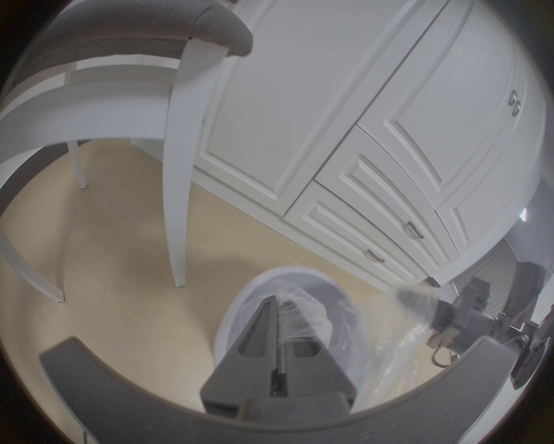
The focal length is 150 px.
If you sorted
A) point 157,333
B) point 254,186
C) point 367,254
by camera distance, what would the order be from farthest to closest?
point 367,254 → point 254,186 → point 157,333

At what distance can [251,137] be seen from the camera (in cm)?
37.7

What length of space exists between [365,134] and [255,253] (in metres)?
0.46

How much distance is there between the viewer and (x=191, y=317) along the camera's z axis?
0.28m

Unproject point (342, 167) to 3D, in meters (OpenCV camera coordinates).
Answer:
(0.175, -0.147, 0.365)

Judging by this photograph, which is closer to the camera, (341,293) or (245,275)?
(341,293)

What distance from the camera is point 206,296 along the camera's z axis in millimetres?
327

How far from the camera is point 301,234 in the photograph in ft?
1.86

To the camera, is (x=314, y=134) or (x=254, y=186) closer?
(x=314, y=134)

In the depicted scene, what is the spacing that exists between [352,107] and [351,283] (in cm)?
65.9

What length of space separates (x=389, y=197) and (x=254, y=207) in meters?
0.44

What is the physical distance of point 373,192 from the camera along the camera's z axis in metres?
0.38

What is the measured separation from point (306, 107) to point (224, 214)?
0.42m

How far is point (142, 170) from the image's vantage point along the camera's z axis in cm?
43.7

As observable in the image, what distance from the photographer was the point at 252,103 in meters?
0.32

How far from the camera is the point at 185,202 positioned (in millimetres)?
137

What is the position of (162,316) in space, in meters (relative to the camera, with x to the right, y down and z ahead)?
(-0.253, 0.208, 0.247)

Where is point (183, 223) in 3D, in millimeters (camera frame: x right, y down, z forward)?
(-111, 1, 159)

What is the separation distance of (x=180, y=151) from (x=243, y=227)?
0.44 metres

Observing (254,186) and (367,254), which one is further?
(367,254)

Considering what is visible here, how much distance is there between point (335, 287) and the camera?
22.1cm

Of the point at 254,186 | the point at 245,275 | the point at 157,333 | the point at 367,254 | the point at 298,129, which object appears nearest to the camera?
the point at 157,333

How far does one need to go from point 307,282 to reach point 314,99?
389 millimetres
